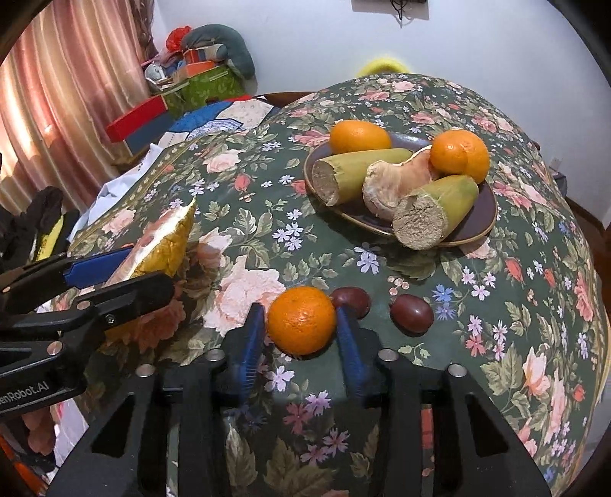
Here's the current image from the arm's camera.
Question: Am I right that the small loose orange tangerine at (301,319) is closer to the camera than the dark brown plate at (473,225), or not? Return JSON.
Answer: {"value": true}

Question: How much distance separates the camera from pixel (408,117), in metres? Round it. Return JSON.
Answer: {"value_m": 0.33}

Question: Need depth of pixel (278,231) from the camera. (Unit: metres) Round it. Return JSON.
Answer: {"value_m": 0.18}

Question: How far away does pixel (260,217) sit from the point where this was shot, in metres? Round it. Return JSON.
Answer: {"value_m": 0.19}

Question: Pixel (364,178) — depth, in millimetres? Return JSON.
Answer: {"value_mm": 149}

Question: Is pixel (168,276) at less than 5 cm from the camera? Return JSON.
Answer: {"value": false}

